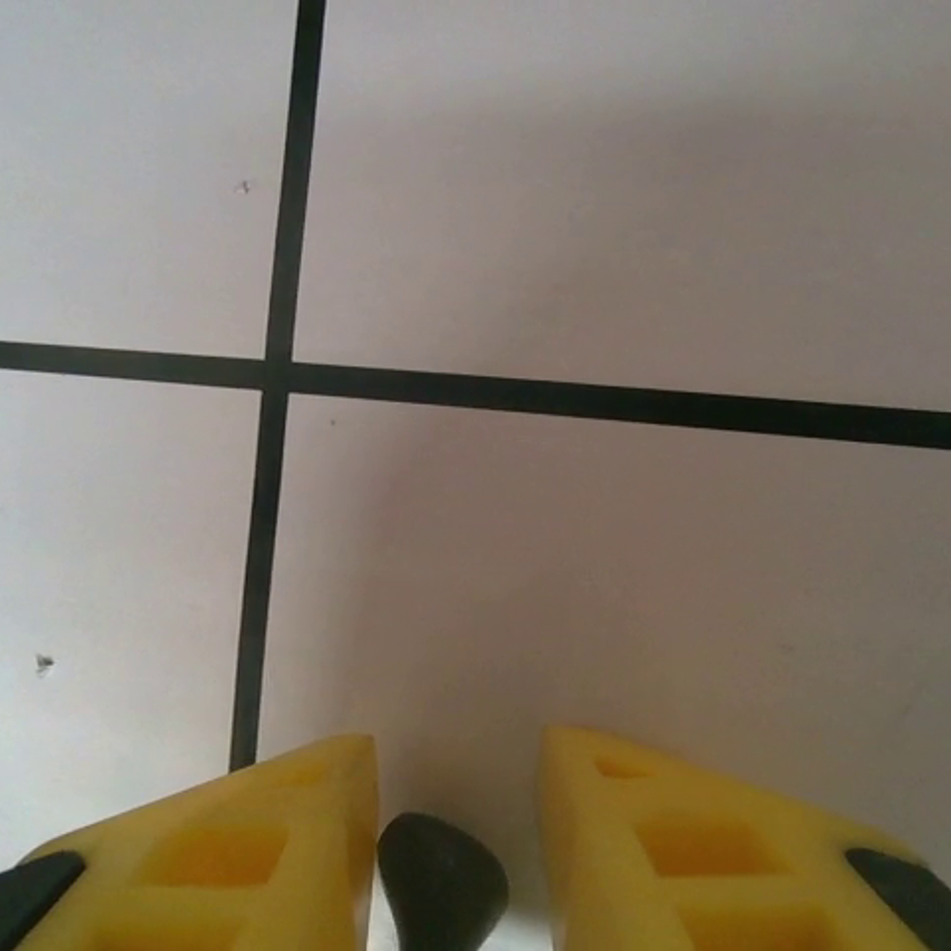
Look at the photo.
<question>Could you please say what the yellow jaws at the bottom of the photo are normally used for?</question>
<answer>Gripping and picking up objects</answer>
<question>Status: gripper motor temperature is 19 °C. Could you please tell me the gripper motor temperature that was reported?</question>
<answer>The reported gripper motor temperature is 19 °C.</answer>
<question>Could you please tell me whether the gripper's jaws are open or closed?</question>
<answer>Open, with a gap between them</answer>
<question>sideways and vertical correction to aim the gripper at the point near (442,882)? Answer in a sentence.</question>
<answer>Correction is 0.2cm left and 0.9cm down.</answer>
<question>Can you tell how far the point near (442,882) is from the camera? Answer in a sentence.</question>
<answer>It's 8.9cm away.</answer>
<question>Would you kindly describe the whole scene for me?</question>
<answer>The view looks onto a pale, tiled-looking surface crossed by two dark lines, with a soft shadow over much of it and a few small marks. Two yellow gripper fingers with cut-out openings reach in from the bottom edge. A dark, rounded object is partly visible between them.</answer>
